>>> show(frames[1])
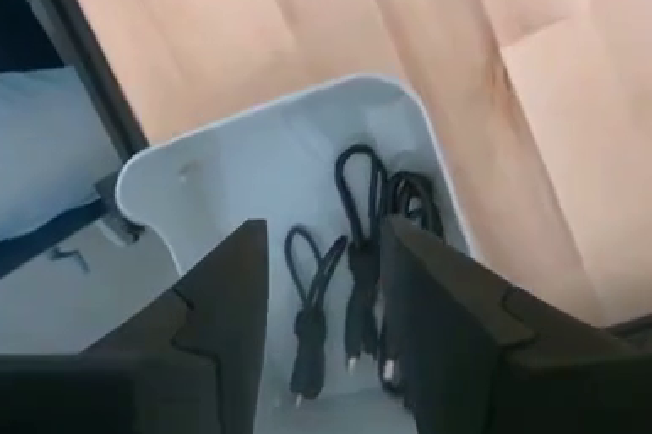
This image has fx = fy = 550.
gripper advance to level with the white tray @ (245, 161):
193mm
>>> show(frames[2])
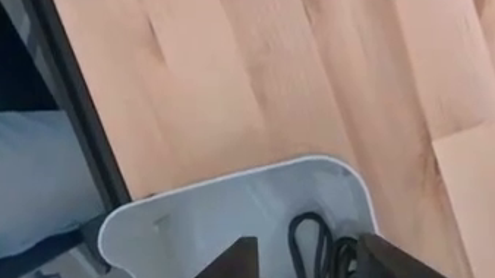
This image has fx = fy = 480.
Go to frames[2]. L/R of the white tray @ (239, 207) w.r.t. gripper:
left
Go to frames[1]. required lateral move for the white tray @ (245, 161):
left
